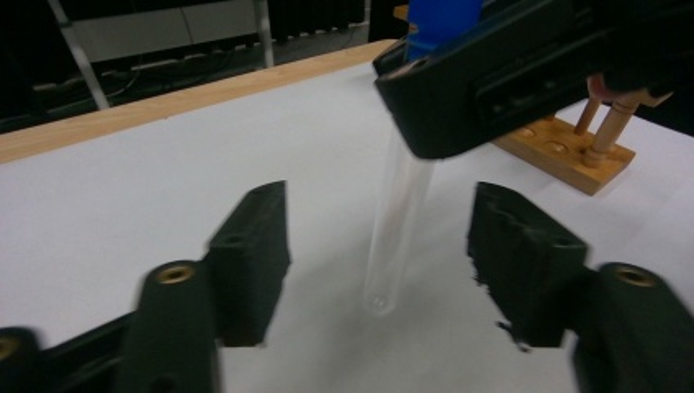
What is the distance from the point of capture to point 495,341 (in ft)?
0.619

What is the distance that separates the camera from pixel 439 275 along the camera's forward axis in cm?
21.9

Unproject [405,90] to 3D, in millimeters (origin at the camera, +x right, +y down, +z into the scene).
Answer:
(13, -23, 77)

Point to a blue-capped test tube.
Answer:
(400, 221)

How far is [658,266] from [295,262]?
235mm

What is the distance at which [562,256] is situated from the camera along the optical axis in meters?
0.068

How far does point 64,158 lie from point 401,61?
32.5cm

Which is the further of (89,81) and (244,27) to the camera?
(244,27)

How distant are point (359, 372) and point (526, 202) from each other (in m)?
0.128

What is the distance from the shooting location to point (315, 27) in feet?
7.626

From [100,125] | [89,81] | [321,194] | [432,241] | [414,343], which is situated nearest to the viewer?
[414,343]

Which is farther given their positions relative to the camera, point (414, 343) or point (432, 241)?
point (432, 241)

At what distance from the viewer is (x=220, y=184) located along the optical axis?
278mm

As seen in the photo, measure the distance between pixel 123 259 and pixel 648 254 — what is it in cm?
34.3

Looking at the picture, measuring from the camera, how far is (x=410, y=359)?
18.1 cm

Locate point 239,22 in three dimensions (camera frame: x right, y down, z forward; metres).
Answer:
(-0.494, -0.806, 1.626)

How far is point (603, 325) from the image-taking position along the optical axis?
0.197ft

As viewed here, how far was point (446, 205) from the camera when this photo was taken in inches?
10.51
